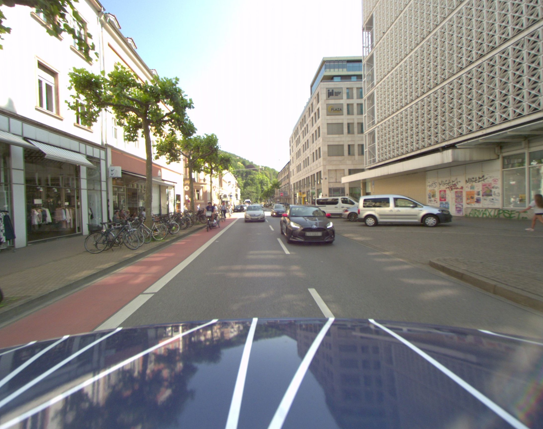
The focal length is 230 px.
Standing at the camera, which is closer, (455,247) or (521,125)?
(455,247)

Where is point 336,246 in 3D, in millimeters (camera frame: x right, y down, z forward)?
(2397, 1183, 8841)

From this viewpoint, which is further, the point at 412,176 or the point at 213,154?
the point at 412,176

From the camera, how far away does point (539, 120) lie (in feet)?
37.7

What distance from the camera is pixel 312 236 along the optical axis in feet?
29.0

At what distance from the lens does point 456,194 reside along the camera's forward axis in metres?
17.0

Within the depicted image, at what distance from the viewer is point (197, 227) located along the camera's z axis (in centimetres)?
1558

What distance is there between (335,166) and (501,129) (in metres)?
33.0

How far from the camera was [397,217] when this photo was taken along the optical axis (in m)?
12.4

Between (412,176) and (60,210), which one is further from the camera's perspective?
(412,176)

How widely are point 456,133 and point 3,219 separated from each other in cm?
2359

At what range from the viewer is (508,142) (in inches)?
498

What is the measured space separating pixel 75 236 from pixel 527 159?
23995 mm

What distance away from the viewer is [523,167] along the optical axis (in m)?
14.1

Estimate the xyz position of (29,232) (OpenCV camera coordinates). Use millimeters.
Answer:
(-10404, 768, 8980)

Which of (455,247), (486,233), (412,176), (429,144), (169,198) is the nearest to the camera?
(455,247)

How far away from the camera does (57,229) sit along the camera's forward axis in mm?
12840

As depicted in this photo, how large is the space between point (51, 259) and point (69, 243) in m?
3.45

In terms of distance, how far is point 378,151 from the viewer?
2481 cm

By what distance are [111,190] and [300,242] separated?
13.1 m

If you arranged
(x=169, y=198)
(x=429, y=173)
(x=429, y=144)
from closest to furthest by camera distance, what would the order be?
(x=429, y=144)
(x=429, y=173)
(x=169, y=198)

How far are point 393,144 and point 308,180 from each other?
36.1m

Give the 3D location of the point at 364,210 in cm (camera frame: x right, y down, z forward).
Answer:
(519, -26, 1331)
